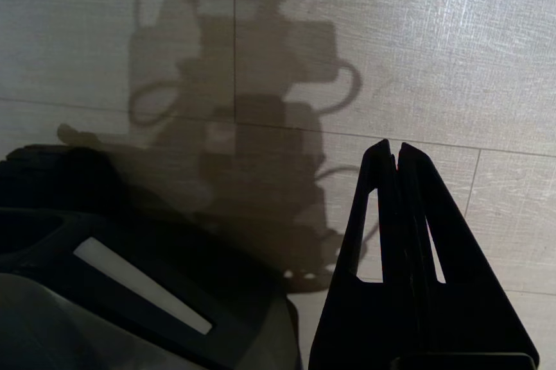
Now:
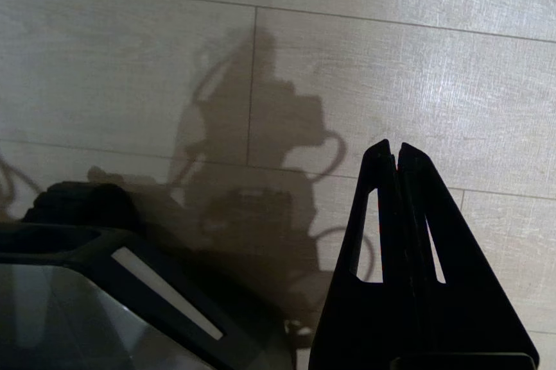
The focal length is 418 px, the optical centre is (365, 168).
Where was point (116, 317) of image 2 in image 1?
[85, 325]
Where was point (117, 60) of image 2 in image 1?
out of view
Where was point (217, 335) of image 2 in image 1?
[205, 328]
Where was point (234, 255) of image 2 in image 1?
[228, 218]
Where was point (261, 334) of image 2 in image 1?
[258, 306]
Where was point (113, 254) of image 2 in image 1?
[77, 250]
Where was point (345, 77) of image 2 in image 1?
[345, 18]
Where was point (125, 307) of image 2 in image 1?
[94, 315]
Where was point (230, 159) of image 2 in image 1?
[216, 116]
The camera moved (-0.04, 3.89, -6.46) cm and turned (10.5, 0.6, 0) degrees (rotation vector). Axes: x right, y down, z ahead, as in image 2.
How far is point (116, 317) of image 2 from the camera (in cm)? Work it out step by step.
In image 1: (85, 325)
Lens distortion: small
Without the rotation = (85, 325) rotated by (-10.5, -0.6, 0) degrees = (52, 422)
Parallax in y = 422 - 317 = 105 px
Pixels from centre = 422 - 168 = 254 px
Depth = (focal length * move down - pixels from centre * move ahead) / parallax = (418 * 3.89 - 254 * (-6.46)) / 105 = (1626.02 - (-1640.84)) / 105 = 3266.86 / 105 = 31.1 cm
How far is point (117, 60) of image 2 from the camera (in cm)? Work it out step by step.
In image 1: out of view, so can't triangulate
Estimated depth ~ 51.6 cm
